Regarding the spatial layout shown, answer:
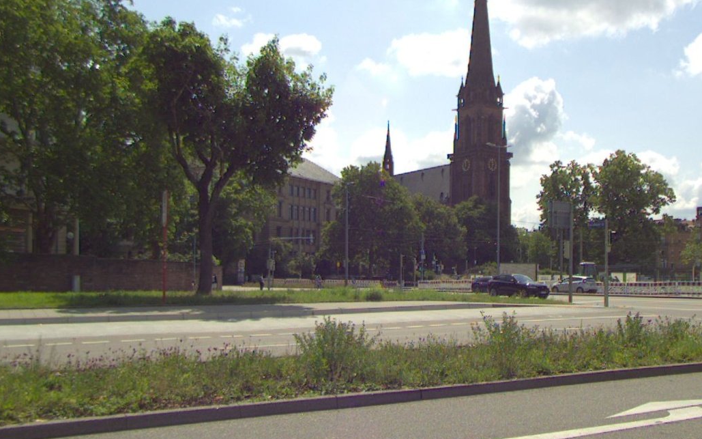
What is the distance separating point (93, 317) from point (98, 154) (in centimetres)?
2631

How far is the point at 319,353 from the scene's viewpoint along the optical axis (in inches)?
312

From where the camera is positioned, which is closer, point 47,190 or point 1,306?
point 1,306

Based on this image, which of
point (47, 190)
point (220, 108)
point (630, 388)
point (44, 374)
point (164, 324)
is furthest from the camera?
point (47, 190)

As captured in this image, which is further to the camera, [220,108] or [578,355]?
[220,108]

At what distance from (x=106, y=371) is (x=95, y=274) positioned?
39.5m

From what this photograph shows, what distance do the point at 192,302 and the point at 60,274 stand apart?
23.9 m

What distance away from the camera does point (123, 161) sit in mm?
40303

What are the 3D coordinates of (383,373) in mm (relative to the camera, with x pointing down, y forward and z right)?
(1668, 7494, 371)

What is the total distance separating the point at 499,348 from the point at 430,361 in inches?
42.7

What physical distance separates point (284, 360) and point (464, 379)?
6.65 ft

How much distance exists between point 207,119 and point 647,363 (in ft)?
64.6

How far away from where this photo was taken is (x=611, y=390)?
7.42 meters

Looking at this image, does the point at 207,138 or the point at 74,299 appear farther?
the point at 207,138

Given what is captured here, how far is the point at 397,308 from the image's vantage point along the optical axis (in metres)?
21.4

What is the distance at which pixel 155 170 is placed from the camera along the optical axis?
41.1 m

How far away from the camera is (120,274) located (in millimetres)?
45594

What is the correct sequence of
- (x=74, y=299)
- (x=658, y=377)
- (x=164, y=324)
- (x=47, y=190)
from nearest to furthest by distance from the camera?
(x=658, y=377), (x=164, y=324), (x=74, y=299), (x=47, y=190)

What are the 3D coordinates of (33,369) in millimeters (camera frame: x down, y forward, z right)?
(1437, 6733, -3148)

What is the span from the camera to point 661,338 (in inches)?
401

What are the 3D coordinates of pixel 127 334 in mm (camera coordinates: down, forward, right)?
(2277, 13882, -4586)

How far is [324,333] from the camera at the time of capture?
310 inches

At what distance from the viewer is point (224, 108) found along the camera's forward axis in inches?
1062
